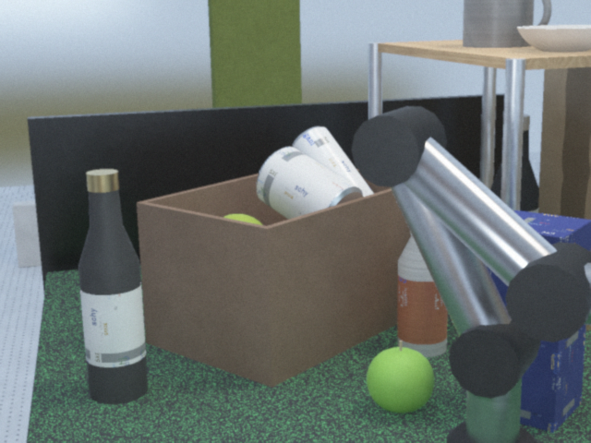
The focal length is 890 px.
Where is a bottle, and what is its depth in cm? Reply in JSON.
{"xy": [111, 299], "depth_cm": 87.0}
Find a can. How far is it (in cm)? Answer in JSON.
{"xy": [301, 185], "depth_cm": 100.0}
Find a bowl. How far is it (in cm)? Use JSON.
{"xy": [558, 37], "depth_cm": 101.1}
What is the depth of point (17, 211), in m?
3.58
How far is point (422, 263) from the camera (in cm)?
97.0
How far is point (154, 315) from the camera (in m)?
1.03
